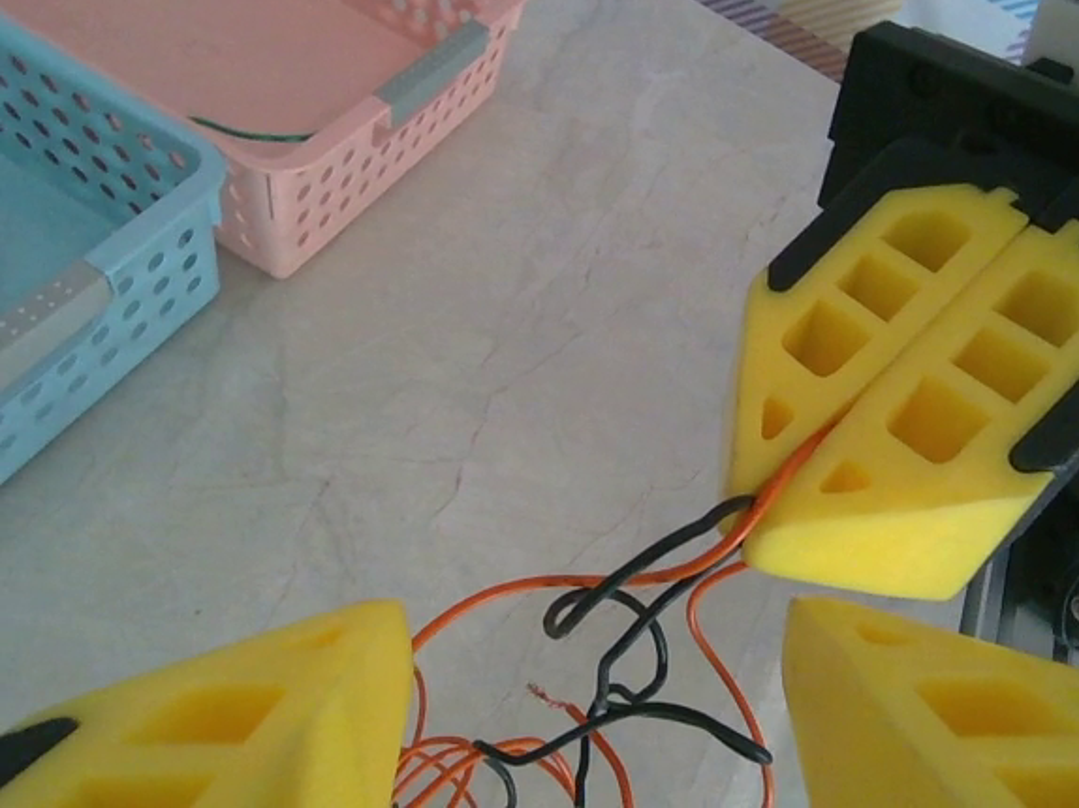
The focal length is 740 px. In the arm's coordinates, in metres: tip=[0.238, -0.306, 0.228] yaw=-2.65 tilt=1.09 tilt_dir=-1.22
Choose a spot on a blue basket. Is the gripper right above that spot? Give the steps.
Blue basket: at (109, 211)
Where the gripper would land: (436, 789)
Error right in the picture ≈ -0.173 m
Error up in the picture ≈ 0.220 m
Picture right, in the arm's axes = (cos(yaw), sin(yaw)) = (cos(-2.65), sin(-2.65)) = (-0.882, -0.472)
Picture up, in the arm's axes = (-sin(yaw), cos(yaw)) = (0.472, -0.882)
Move = error right · picture right + error up · picture up = -0.173 · (-0.882, -0.472) + 0.220 · (0.472, -0.882) = (0.256, -0.112) m
Target = tip + move = (0.238, -0.306) + (0.256, -0.112) = (0.494, -0.418) m
Length of the move = √(0.256² + (-0.112)²) = 0.279 m
Lined up (within 0.02 m)? 0.279 ≥ 0.02, so no
